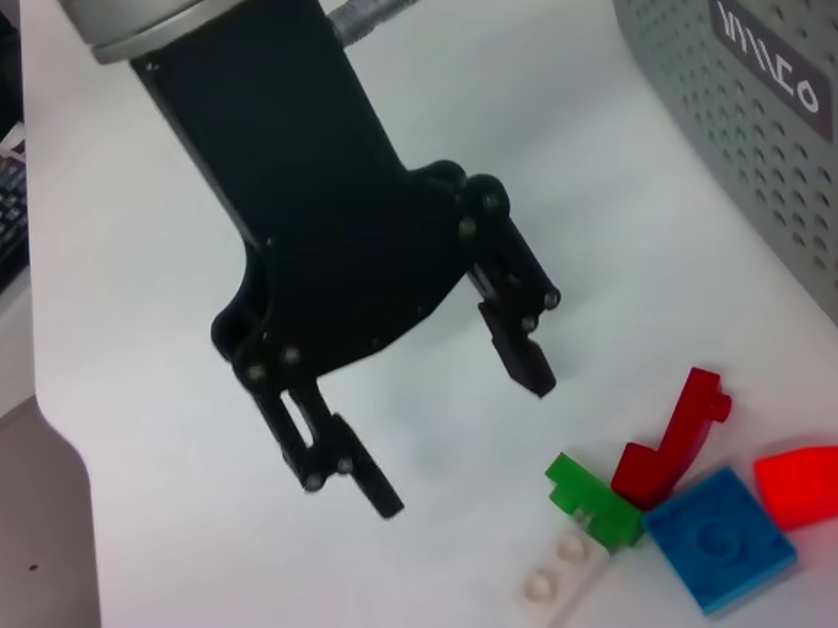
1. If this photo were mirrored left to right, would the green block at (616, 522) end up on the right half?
no
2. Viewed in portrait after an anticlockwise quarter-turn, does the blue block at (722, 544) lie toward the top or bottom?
top
